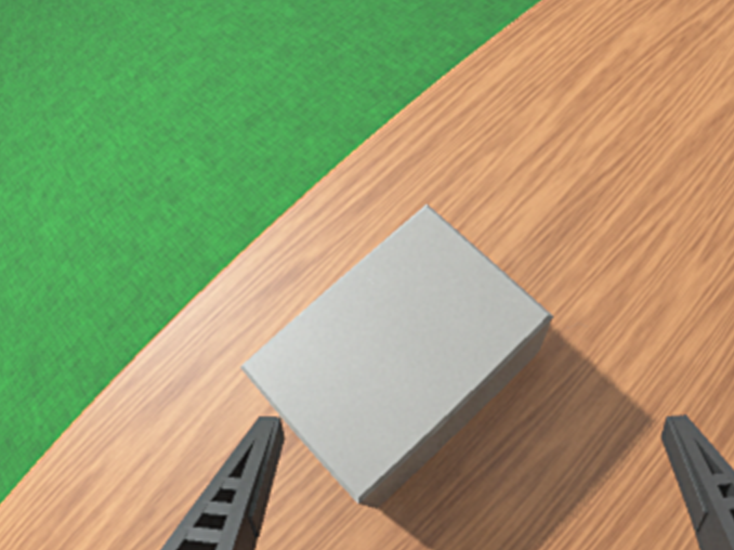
Operator: Give an estimate of the distance between the surface at (601, 281) and the block located at (398, 355).
A. 19.8 cm B. 39.1 cm C. 10.1 cm
Robot: C. 10.1 cm
Operator: Where along the depth axis is the block located at (398, 355), counting from the camera?
A. 19.3 cm B. 9.1 cm
Robot: A. 19.3 cm
Operator: Could you tell me how far apart the surface at (320, 497) and the surface at (374, 127) really are?
A. 42.5 cm B. 69.6 cm C. 114.0 cm
Robot: C. 114.0 cm
Operator: From the camera, how far is the surface at (294, 10)?
A. 98.1 cm B. 226.4 cm C. 149.0 cm D. 64.5 cm
Robot: C. 149.0 cm
Operator: I'd like to know the distance between the surface at (679, 363) and the surface at (294, 10).
A. 83.1 cm B. 150.3 cm C. 492.1 cm D. 271.9 cm
Robot: B. 150.3 cm
Operator: which of the surface at (604, 497) and the surface at (374, 127) does the camera see from farther away
A. the surface at (374, 127) B. the surface at (604, 497)
Robot: A. the surface at (374, 127)
Operator: The surface at (459, 116) or the surface at (601, 281): which one is farther away from the camera?
A. the surface at (601, 281) B. the surface at (459, 116)
Robot: B. the surface at (459, 116)
